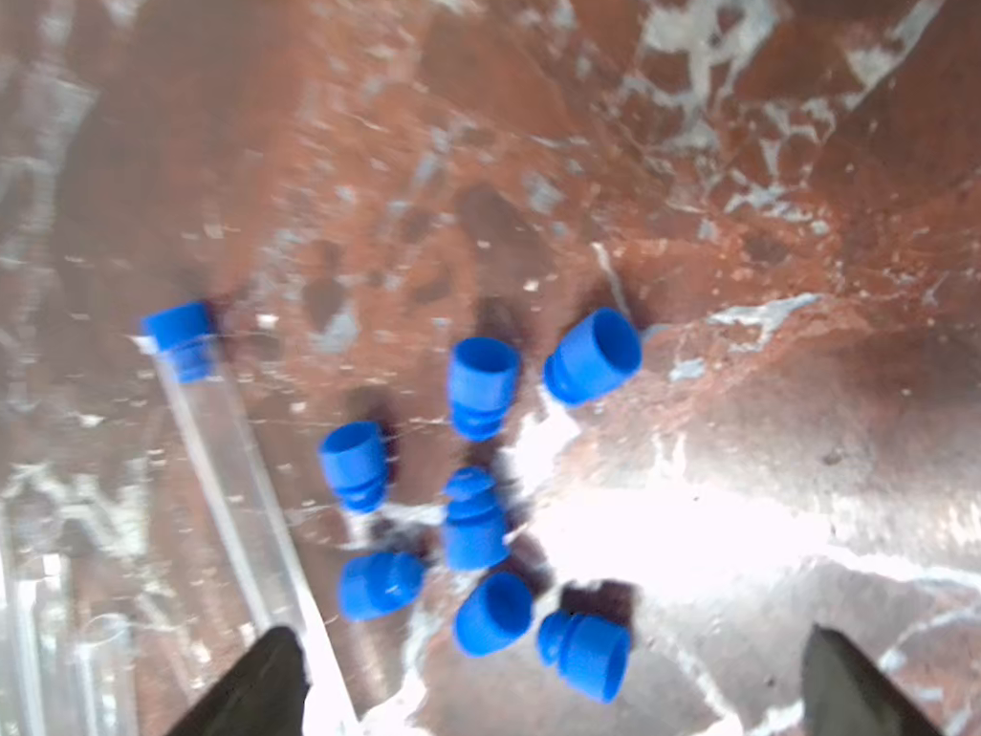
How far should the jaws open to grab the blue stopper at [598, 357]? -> 1.4cm
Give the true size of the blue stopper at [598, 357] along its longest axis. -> 2.3cm
